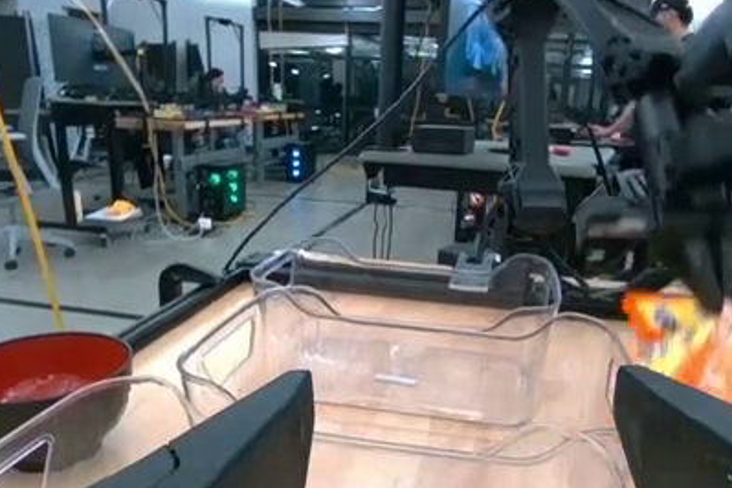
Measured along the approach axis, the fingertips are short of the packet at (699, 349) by 28.1 cm.
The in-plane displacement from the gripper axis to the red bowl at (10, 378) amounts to 29.3 cm left and 15.3 cm down.
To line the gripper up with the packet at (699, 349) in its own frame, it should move 19.8 cm right and 13.2 cm down.
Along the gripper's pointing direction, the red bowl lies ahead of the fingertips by 27.4 cm.
